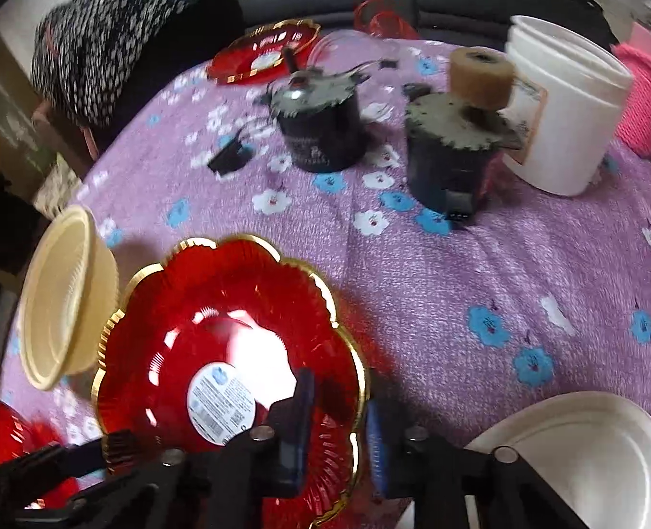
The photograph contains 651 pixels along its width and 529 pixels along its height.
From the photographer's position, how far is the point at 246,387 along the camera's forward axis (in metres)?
0.135

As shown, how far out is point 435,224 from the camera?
6.34 inches

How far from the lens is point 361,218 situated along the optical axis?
173 mm

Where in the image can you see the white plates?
(593, 453)

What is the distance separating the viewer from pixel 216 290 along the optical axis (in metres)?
0.149

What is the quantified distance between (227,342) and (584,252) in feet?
0.721

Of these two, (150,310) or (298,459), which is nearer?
(298,459)

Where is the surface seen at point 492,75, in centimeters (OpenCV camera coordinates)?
(7.1, -8.6, 9.5)

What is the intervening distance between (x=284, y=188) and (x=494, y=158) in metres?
0.134

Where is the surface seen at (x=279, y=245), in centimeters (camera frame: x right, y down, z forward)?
(-2.8, -1.2, 17.6)

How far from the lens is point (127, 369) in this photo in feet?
0.454

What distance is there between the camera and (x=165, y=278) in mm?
147

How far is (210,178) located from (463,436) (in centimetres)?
24.9

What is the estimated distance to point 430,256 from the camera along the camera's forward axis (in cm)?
15.2

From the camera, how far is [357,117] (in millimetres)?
178

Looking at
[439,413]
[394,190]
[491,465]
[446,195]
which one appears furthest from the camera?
[394,190]

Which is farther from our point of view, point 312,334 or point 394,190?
point 394,190

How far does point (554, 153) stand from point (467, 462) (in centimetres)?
17.2
